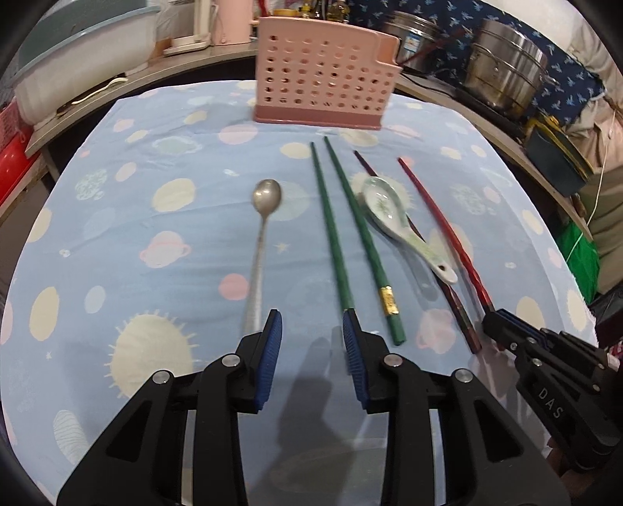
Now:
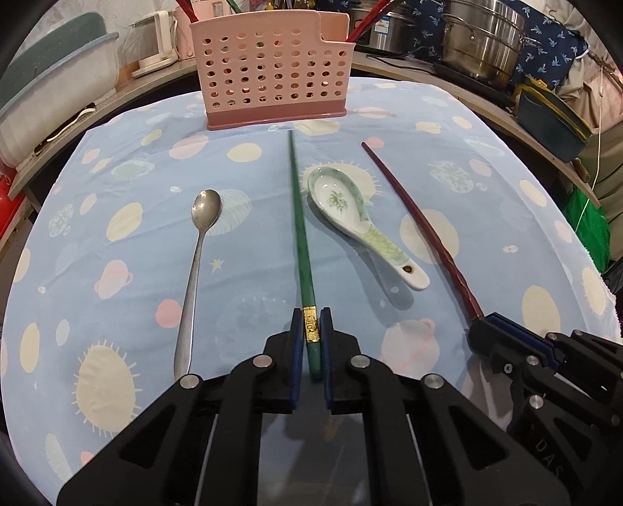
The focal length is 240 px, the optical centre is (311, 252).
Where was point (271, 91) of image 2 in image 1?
[322, 97]
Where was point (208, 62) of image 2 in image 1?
[270, 58]
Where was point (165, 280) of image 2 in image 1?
[229, 255]
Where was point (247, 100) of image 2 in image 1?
[298, 101]
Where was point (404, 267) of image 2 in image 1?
[439, 266]
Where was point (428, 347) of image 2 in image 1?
[447, 330]
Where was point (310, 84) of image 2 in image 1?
[356, 97]
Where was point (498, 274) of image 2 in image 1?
[500, 283]
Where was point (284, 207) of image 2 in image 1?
[338, 205]
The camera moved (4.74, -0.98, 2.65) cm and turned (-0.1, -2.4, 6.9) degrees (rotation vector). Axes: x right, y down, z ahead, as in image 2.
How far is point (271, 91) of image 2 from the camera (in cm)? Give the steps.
Same point in image 1: (322, 97)
Lens distortion: too large to triangulate
Depth ≈ 23.1 cm
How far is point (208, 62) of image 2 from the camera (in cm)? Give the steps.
Same point in image 1: (270, 58)
Lens distortion: too large to triangulate
Depth ≈ 18.4 cm
